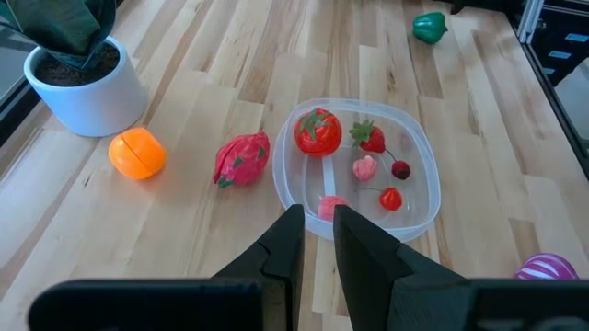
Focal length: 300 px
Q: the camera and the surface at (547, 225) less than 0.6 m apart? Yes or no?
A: yes
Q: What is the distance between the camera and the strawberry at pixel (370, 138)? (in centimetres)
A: about 36 cm
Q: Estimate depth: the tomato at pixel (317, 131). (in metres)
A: about 0.33 m
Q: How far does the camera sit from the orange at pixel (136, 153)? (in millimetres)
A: about 299 mm
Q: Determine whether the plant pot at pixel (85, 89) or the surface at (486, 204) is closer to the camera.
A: the plant pot at pixel (85, 89)
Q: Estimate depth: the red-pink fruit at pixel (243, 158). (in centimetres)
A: about 31 cm
